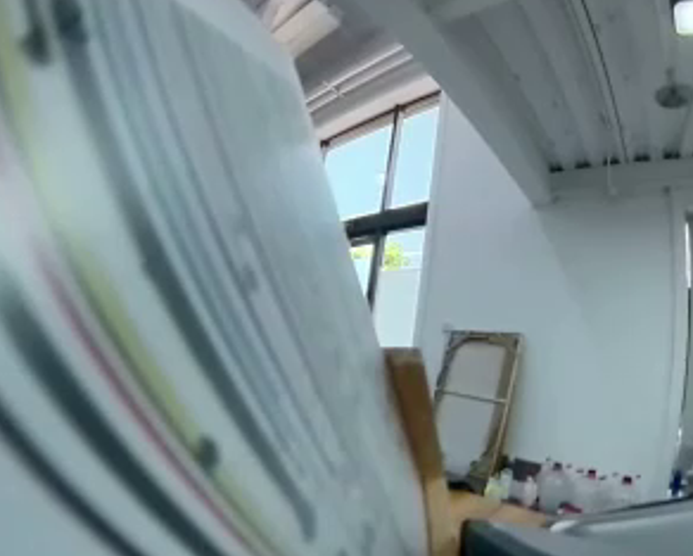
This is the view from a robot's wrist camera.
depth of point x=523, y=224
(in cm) 308 cm
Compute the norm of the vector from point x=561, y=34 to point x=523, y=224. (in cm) 176 cm
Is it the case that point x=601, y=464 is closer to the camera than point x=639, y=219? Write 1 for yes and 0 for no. 1
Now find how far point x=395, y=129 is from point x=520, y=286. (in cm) 318 cm
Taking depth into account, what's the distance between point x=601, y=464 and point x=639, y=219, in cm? 197 cm
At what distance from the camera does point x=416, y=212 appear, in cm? 424 cm
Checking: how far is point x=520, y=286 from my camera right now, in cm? 292 cm
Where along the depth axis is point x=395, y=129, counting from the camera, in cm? 507 cm
